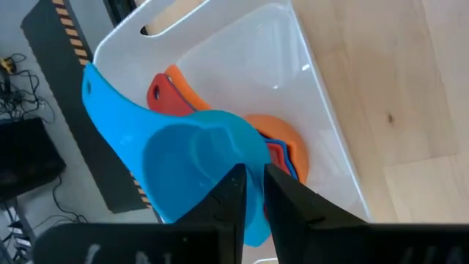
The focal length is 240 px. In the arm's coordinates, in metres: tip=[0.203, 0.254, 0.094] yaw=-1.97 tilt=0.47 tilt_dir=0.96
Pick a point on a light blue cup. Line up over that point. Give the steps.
Light blue cup: pixel (179, 152)
Spot straight below the gripper: (258, 175)
Error right in the image ~ -0.041 m
Error up in the image ~ 0.007 m
Image right, in the arm's axes = (cos(yaw), sin(yaw)) = (cos(-1.97), sin(-1.97)) = (-0.389, -0.921)
Image up, in the arm's axes = (-sin(yaw), cos(yaw)) = (0.921, -0.389)
Move = error right * image right + error up * image up = -0.041 * (-0.389, -0.921) + 0.007 * (0.921, -0.389) = (0.022, 0.035) m
Goal = tip + move = (0.203, 0.254) + (0.022, 0.035) = (0.225, 0.289) m
Distance to move = sqrt(0.022**2 + 0.035**2) = 0.041 m
Lined up before moving (within 0.02 m)? 0.041 >= 0.02, so no
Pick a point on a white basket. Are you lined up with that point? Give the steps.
White basket: pixel (235, 45)
Spot straight below the gripper: (258, 175)
Error right in the image ~ -0.056 m
Error up in the image ~ 0.069 m
Image right, in the arm's axes = (cos(yaw), sin(yaw)) = (cos(-1.97), sin(-1.97)) = (-0.389, -0.921)
Image up, in the arm's axes = (-sin(yaw), cos(yaw)) = (0.921, -0.389)
Move = error right * image right + error up * image up = -0.056 * (-0.389, -0.921) + 0.069 * (0.921, -0.389) = (0.085, 0.025) m
Goal = tip + move = (0.203, 0.254) + (0.085, 0.025) = (0.288, 0.279) m
Distance to move = sqrt(0.085**2 + 0.025**2) = 0.089 m
Lined up (within 0.02 m)? 0.089 >= 0.02, so no
